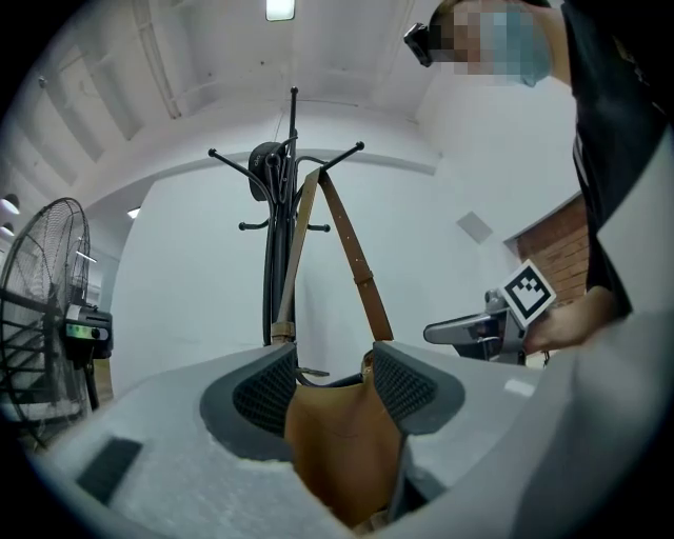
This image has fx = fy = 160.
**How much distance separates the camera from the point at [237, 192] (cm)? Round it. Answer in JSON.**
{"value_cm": 79}

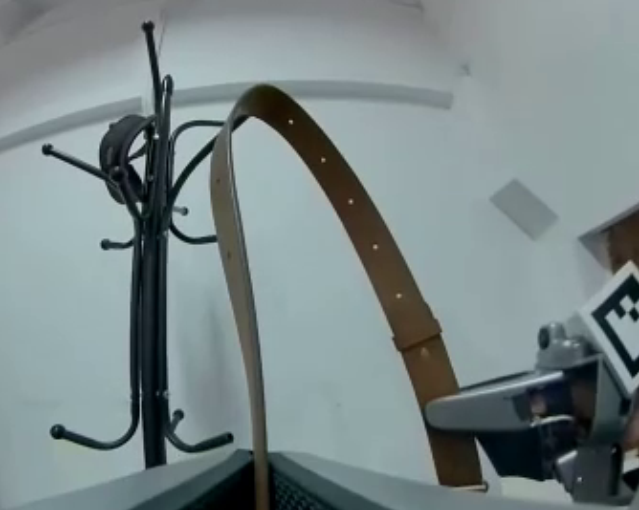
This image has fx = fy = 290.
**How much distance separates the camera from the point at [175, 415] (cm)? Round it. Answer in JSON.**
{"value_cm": 41}

